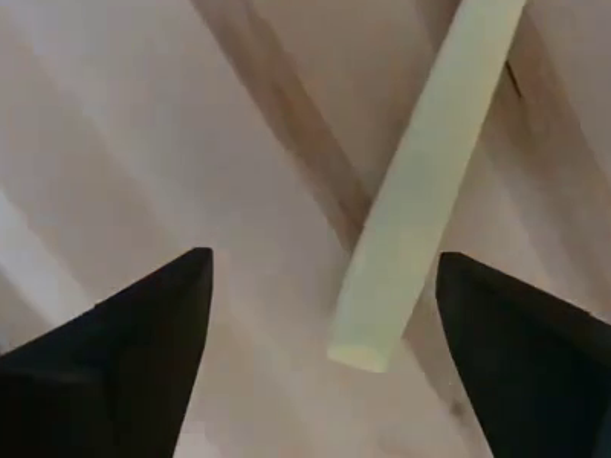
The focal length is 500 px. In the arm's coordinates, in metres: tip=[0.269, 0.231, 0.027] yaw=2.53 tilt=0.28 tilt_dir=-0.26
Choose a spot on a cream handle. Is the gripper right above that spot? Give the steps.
Cream handle: at (431, 170)
Spot straight below the gripper: (347, 214)
Offset right in the image ≈ 0.019 m
Offset up in the image ≈ 0.022 m
Image right, in the arm's axes = (cos(yaw), sin(yaw)) = (cos(2.53), sin(2.53)) = (-0.819, 0.574)
Image up, in the arm's axes = (-sin(yaw), cos(yaw)) = (-0.574, -0.819)
Move = offset right * image right + offset up * image up = 0.019 * (-0.819, 0.574) + 0.022 * (-0.574, -0.819) = (-0.028, -0.007) m
New position = tip + move = (0.269, 0.231) + (-0.028, -0.007) = (0.241, 0.224) m
Length of the move = sqrt((-0.028)^2 + (-0.007)^2) = 0.029 m
Lined up (within 0.02 m)? 0.029 >= 0.02, so no
